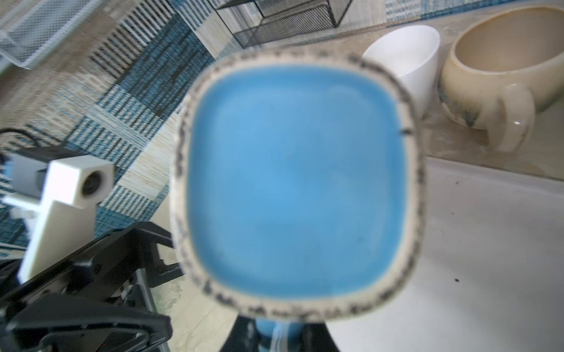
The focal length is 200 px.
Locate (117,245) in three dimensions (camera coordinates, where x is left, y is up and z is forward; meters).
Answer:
(0.146, -0.060, 0.180)

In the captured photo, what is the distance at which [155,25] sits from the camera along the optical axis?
53.6cm

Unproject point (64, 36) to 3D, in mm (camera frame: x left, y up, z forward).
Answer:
(441, 264, 406)

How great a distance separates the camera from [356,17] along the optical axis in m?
0.475

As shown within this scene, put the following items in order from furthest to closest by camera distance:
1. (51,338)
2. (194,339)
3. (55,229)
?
(194,339)
(55,229)
(51,338)

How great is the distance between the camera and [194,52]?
61.5 centimetres

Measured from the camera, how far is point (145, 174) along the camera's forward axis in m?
0.613

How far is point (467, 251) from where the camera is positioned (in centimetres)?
19.7

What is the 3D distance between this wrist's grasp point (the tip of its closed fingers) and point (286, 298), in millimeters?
43

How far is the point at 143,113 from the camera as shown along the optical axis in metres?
0.570

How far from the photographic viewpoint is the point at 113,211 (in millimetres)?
583

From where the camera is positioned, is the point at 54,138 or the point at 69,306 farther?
the point at 54,138

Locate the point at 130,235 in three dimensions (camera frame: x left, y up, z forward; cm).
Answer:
(14.8, -5.8, 19.8)

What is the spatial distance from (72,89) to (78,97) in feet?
0.060

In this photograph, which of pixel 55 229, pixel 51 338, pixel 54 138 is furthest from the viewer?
pixel 54 138

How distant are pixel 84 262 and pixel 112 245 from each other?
2.5cm

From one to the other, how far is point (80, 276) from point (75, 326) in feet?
0.121

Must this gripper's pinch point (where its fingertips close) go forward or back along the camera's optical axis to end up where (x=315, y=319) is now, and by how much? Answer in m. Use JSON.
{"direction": "back", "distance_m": 0.041}

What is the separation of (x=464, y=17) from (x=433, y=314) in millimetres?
433

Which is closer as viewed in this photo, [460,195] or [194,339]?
[460,195]

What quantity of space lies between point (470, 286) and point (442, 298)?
0.083 feet

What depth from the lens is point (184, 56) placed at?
1.964ft

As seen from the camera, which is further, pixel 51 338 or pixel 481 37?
pixel 481 37

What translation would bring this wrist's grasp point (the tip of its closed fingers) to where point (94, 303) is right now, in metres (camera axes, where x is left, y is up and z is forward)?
(0.123, -0.030, 0.036)

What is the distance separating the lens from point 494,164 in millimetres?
220

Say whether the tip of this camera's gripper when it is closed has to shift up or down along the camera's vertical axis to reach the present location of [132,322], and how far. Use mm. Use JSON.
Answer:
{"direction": "down", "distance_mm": 42}

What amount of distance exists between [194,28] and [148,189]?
19.15 inches
